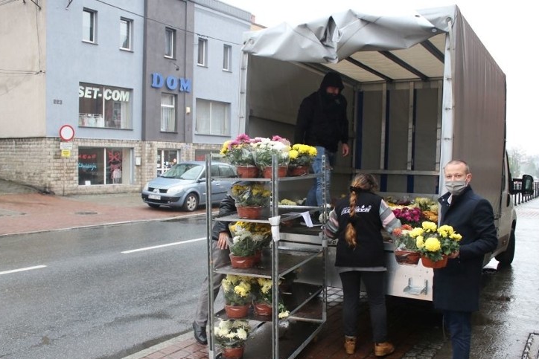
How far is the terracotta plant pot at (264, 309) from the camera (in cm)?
482.4
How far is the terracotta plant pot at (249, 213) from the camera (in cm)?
470.3
